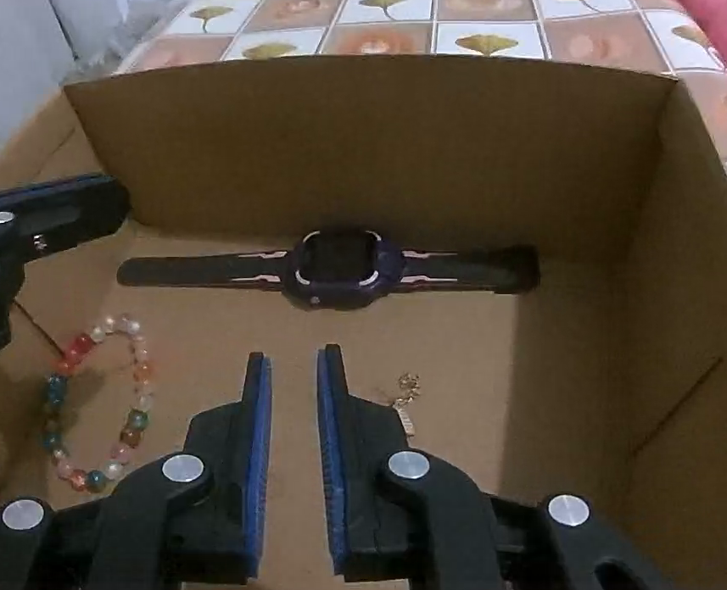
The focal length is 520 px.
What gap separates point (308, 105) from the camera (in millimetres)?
217

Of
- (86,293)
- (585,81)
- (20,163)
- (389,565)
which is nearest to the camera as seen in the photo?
(389,565)

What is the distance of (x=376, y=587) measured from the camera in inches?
7.11

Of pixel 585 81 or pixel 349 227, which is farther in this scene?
pixel 349 227

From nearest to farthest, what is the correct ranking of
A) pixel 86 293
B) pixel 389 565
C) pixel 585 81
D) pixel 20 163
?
pixel 389 565 → pixel 585 81 → pixel 20 163 → pixel 86 293

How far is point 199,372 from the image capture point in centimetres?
24.3

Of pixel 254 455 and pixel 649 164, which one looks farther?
pixel 649 164

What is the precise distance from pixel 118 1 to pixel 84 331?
1.572m

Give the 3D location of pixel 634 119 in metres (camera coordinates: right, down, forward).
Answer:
(0.113, -0.067, 0.184)

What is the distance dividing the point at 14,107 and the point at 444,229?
1.532 meters

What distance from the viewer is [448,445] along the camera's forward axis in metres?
0.210

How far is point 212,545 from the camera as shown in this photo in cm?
6.5

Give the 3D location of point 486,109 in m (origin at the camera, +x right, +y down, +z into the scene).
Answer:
(0.053, -0.075, 0.203)

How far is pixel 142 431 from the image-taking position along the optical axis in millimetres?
226

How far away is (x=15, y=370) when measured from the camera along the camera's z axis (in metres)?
0.215

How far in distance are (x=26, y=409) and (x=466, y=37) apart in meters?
0.417

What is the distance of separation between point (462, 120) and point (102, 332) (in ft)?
0.702

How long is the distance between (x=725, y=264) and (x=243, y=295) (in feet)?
0.724

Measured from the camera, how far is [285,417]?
8.93 inches

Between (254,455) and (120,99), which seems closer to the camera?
(254,455)

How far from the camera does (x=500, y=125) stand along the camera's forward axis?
20.7cm

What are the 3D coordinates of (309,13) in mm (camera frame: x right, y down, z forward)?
(-48, -279, 462)

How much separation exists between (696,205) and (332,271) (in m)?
0.166
